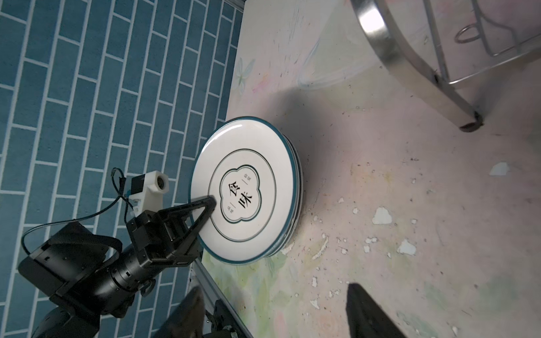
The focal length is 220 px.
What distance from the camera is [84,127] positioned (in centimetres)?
50.8

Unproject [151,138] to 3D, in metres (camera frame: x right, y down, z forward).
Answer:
(-0.311, -0.075, 0.580)

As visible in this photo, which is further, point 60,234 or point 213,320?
point 213,320

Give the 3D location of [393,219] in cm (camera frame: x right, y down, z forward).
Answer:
(12.6, 4.8, 22.9)

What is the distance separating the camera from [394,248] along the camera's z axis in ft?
0.737

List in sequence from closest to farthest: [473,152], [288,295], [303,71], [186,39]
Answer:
[473,152] → [288,295] → [303,71] → [186,39]

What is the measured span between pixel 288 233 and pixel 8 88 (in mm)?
611

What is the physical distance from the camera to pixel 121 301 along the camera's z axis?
29.4 centimetres

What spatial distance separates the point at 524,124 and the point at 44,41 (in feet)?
2.475

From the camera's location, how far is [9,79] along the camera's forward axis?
17.38 inches

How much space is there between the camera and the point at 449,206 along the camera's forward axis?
0.193 m

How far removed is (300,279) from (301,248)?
0.040 meters

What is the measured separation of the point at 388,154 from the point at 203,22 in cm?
61.3

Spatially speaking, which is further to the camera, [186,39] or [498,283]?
[186,39]

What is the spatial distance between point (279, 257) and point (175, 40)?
1.870 feet

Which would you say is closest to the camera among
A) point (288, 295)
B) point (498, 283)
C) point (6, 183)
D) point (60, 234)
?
point (498, 283)

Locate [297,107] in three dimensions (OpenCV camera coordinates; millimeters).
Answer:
(46, -96, 377)

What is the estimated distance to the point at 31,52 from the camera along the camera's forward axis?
1.488 feet

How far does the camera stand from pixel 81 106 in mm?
503

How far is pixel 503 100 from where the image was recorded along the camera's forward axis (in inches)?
6.85

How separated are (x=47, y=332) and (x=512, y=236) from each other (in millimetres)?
451

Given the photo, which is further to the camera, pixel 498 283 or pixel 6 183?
pixel 6 183

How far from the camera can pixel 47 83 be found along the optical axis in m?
0.471
